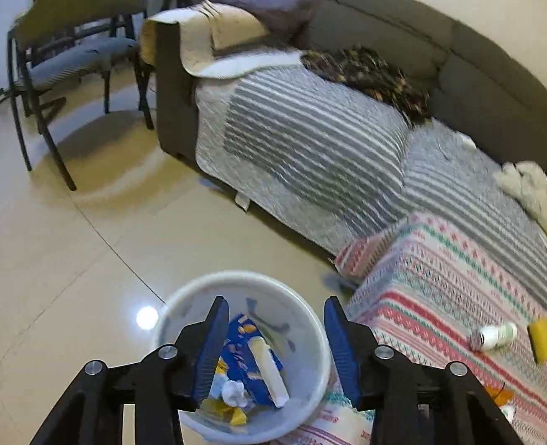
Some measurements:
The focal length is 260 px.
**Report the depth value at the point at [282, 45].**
Relative to the camera, the point at [282, 45] sits at a depth of 78.7 centimetres.

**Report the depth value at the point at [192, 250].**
Relative to the camera, the point at [192, 250] sits at a depth of 65.5 centimetres.

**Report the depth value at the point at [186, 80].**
Relative to the camera, the point at [186, 80] sits at a depth of 60.3 centimetres.

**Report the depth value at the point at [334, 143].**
Relative to the camera, the point at [334, 143] sits at a depth of 49.1 centimetres.

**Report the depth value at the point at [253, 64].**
Relative to the camera, the point at [253, 64] sits at a depth of 56.9 centimetres.

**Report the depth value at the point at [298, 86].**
Relative to the camera, the point at [298, 86] sits at a depth of 53.4 centimetres.

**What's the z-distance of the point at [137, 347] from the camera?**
The z-distance from the camera to the point at [137, 347] is 46.4 centimetres.

